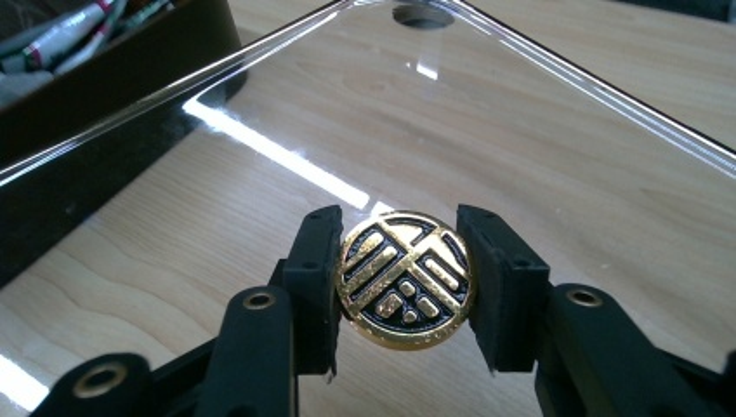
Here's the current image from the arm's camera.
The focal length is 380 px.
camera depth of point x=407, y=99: 236 mm
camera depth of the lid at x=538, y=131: 217 mm
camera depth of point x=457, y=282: 86 mm
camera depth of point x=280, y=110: 234 mm
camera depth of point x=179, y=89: 207 mm
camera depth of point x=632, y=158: 203 mm
